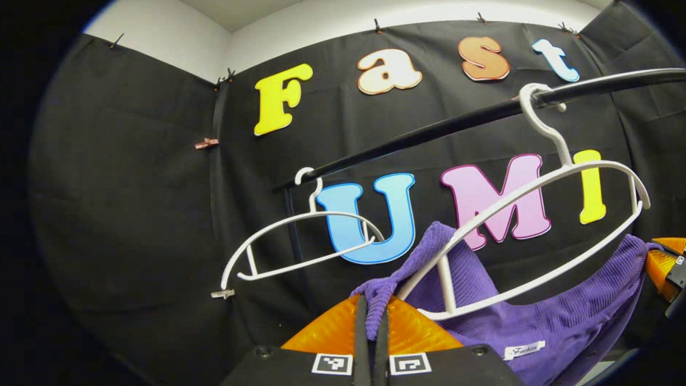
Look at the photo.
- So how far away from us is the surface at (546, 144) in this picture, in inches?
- 20.1 in
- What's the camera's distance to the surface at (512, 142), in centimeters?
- 55.3 cm
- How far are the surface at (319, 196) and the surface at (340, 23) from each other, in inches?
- 47.8 in
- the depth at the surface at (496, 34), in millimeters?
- 583 mm
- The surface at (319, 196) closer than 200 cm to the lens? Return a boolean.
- true
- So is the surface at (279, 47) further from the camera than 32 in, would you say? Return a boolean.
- true
